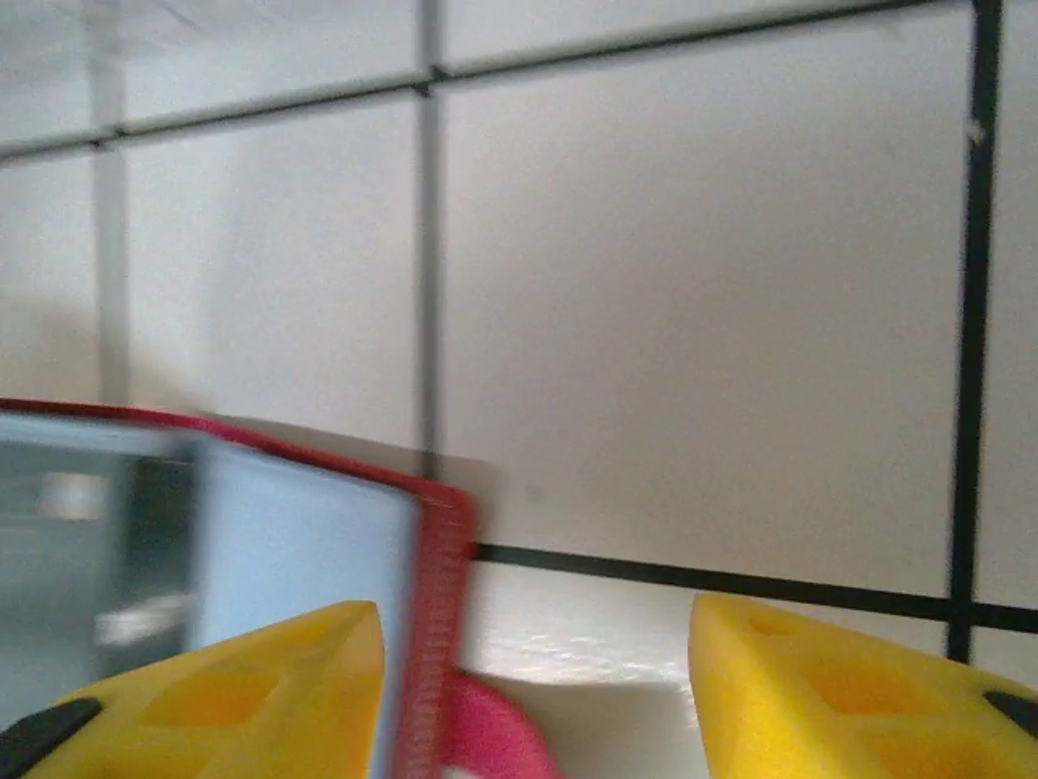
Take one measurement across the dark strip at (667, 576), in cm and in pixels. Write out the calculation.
Physical size: about 8.6 cm
Opposite edges: (477, 553), (948, 610)
Size in the image = sqrt((948 - 477)^2 + (610 - 553)^2) = 474 px
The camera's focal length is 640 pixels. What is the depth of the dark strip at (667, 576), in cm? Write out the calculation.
Distance = focal length * physical size / size in the image = 640 * 8.6 / 474 = 11.6 cm
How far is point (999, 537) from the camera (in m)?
0.10
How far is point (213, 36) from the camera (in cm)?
15.7
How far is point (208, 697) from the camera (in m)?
0.07
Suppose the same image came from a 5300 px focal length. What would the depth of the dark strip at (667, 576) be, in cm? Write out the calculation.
Distance = focal length * physical size / size in the image = 5300 * 8.6 / 474 = 96.2 cm
